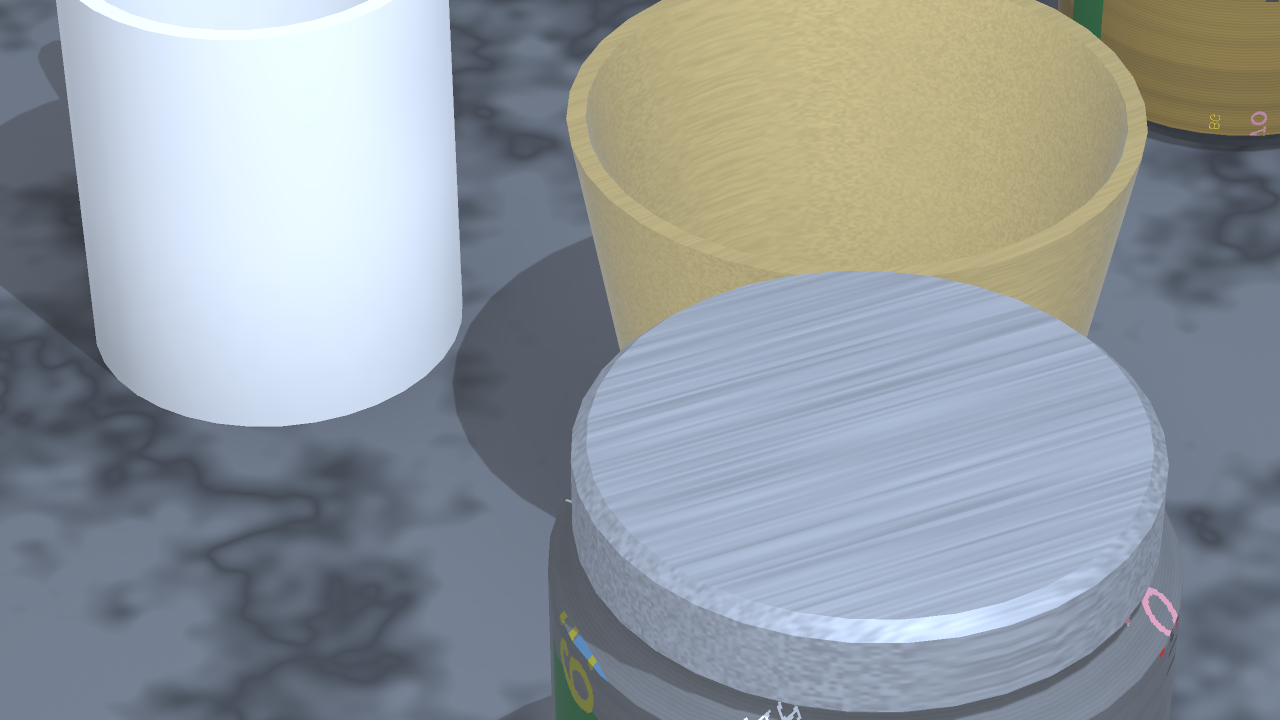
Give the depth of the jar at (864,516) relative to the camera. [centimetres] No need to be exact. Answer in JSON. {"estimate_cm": 46}
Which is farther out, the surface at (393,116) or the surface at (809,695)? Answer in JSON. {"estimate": "surface at (393,116)"}
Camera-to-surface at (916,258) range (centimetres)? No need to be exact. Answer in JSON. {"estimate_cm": 63}
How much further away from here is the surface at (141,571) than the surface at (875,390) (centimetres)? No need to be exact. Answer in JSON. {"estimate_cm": 13}
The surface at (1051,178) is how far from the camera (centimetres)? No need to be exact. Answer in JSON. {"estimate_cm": 61}
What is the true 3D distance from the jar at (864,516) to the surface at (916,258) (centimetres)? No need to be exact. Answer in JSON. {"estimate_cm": 18}
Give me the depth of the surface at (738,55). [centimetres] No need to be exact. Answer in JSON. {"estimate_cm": 62}
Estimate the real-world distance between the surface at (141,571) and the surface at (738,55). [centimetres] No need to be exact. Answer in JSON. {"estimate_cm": 13}
